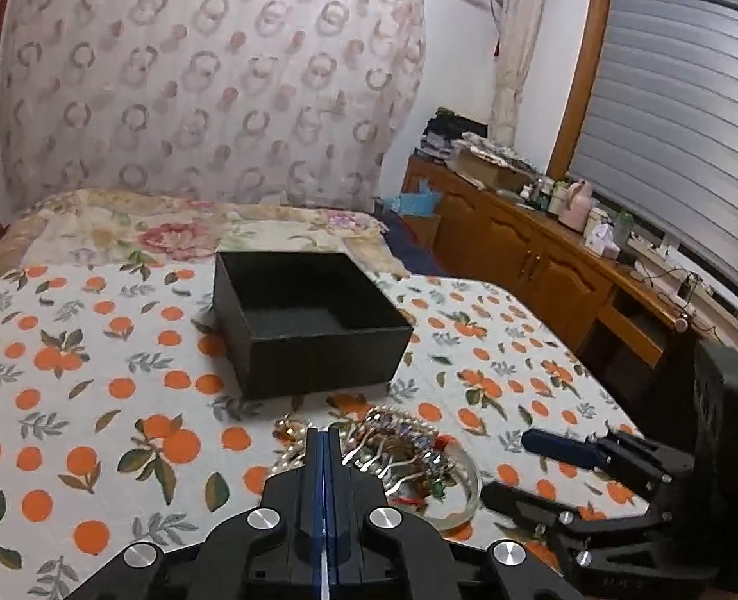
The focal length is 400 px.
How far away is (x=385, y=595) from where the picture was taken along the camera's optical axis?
0.06m

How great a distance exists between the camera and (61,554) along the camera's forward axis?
122mm

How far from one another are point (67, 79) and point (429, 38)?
2.00m

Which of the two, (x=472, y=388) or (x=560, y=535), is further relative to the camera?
(x=472, y=388)

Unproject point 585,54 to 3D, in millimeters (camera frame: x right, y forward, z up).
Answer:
(1203, 1590, 1349)

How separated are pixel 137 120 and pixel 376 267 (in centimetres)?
148.5

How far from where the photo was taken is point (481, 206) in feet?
6.09

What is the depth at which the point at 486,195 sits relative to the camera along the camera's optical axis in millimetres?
1811

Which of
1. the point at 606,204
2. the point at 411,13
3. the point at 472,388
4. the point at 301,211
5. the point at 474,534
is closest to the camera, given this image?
the point at 474,534

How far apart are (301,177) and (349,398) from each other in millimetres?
2060

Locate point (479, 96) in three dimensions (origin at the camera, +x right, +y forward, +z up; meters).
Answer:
(0.745, 2.272, 1.335)

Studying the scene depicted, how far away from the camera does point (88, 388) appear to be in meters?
0.22

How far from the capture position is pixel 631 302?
1.26 metres

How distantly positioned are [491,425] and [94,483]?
301 mm

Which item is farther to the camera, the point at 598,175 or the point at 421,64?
the point at 421,64

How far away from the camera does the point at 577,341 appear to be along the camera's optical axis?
138.3cm

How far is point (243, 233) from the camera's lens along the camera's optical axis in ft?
4.01

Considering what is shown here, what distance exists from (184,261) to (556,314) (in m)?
1.35

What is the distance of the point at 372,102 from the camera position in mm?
2068

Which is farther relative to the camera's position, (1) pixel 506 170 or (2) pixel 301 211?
(1) pixel 506 170

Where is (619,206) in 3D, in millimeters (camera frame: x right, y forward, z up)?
(1250, 1642, 490)

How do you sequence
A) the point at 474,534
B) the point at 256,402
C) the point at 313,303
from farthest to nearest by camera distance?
the point at 313,303 → the point at 256,402 → the point at 474,534

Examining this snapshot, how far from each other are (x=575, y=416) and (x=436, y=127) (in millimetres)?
2216
